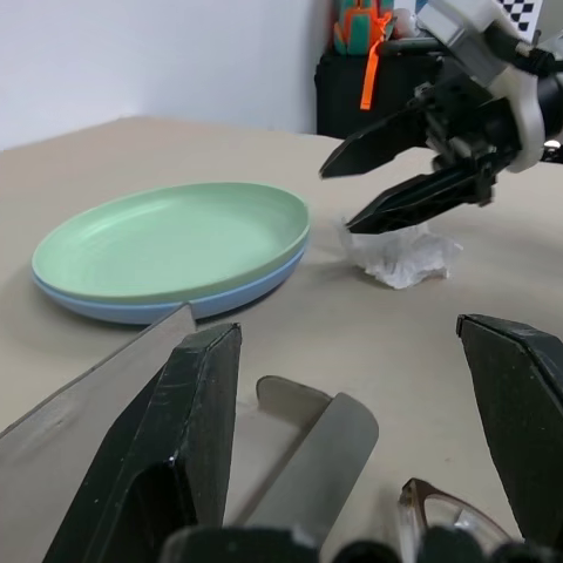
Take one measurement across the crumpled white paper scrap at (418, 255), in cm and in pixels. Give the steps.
Physical size ≈ 8.0 cm
Edge pixels: (349, 260), (459, 253)
Size in pixels = √((459 - 349)² + (260 - 253)²) = 110 px
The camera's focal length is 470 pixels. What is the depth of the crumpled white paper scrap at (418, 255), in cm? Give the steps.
Distance from the camera = focal length × physical size / size in pixels = 470 × 8.0 / 110 = 34.2 cm
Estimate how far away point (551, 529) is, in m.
0.07
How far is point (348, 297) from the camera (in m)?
0.30
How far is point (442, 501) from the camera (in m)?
0.16
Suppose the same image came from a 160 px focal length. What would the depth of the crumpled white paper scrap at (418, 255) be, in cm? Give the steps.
Distance from the camera = focal length × physical size / size in pixels = 160 × 8.0 / 110 = 11.6 cm
